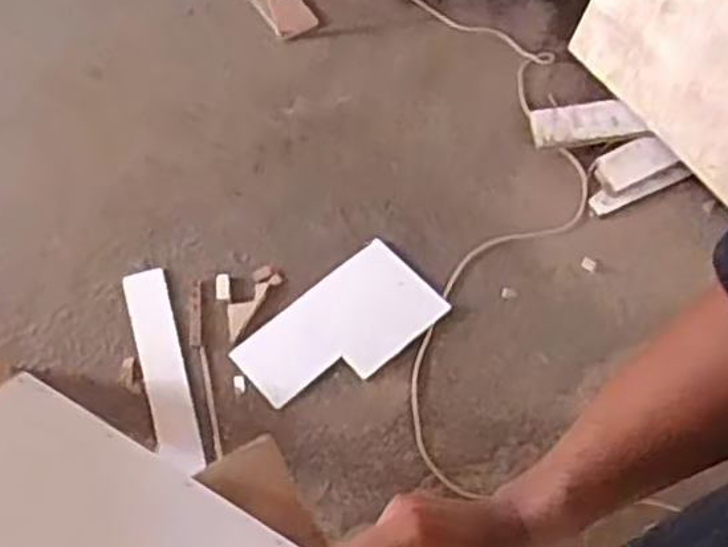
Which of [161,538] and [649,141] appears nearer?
[161,538]

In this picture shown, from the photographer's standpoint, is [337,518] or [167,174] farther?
[167,174]

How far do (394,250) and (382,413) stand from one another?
1.161 feet

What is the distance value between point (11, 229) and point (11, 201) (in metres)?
0.07

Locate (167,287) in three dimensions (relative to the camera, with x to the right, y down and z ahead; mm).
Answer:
(-410, 31, 1670)

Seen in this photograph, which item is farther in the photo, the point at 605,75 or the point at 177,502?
the point at 605,75

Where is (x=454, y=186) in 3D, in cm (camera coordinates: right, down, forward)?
(18.7, -17.8, 170.8)

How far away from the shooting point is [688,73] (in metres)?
1.58

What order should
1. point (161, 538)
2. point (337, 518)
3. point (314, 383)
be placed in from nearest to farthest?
1. point (161, 538)
2. point (337, 518)
3. point (314, 383)

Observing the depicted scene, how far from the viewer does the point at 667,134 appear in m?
1.69

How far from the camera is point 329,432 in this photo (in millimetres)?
1494

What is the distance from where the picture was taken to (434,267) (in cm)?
164.3

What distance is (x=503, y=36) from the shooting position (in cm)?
187.3

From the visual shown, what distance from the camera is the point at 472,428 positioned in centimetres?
148.7

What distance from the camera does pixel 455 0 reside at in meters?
1.89

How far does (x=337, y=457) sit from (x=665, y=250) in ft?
2.56

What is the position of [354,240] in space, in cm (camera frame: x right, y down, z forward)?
(-2.1, -6.6, 171.0)

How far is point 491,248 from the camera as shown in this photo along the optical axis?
64.48 inches

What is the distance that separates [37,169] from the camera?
1771mm

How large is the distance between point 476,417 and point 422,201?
0.47 m

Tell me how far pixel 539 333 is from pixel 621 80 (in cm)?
55.4

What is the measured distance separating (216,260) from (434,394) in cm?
54.7

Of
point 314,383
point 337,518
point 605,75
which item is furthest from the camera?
point 605,75
